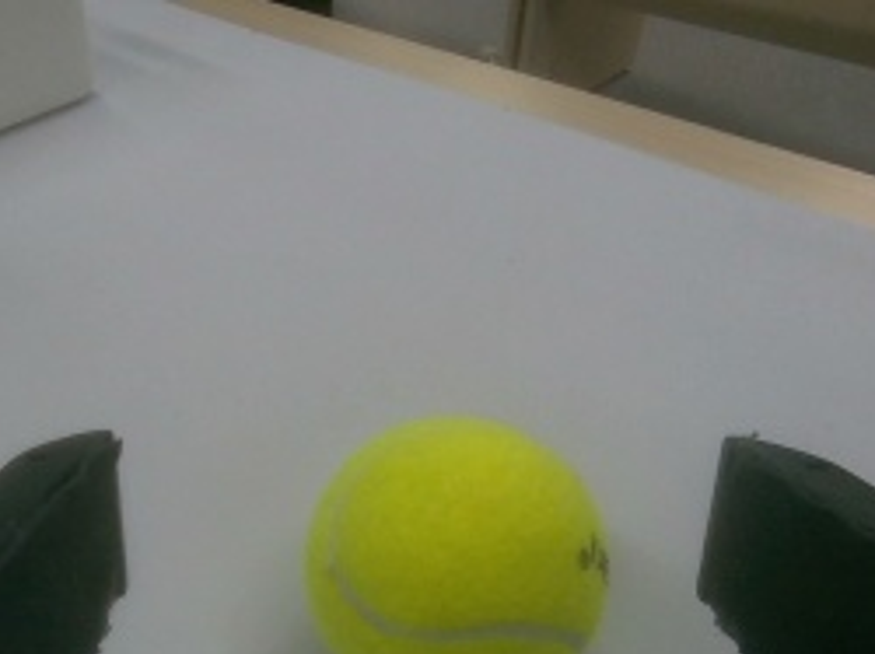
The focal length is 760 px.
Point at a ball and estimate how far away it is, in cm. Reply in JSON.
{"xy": [460, 571], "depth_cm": 14.0}
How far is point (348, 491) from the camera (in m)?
0.157
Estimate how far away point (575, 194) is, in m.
0.360
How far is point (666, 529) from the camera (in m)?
0.221
